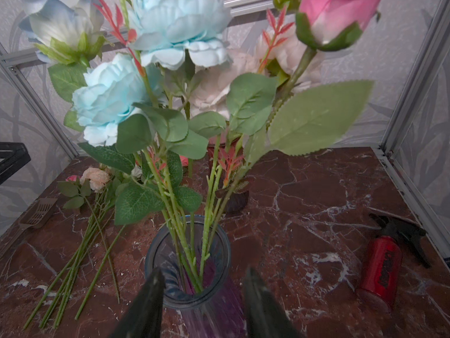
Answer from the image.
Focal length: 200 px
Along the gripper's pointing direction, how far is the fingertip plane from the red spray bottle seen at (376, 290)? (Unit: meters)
0.129
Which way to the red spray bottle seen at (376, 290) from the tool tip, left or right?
right
